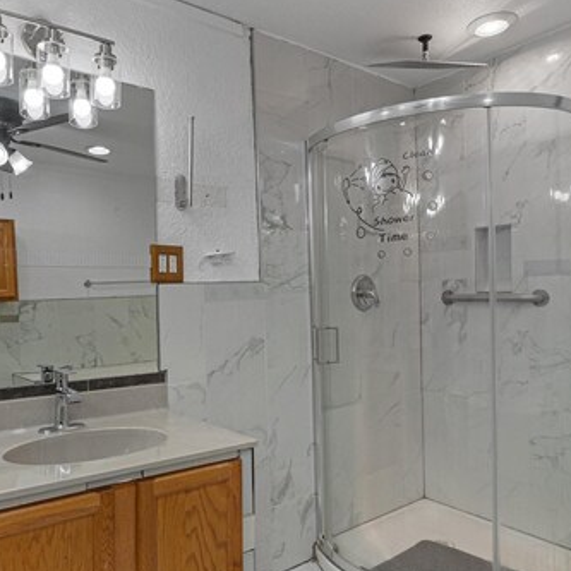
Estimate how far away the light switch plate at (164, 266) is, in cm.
202.5
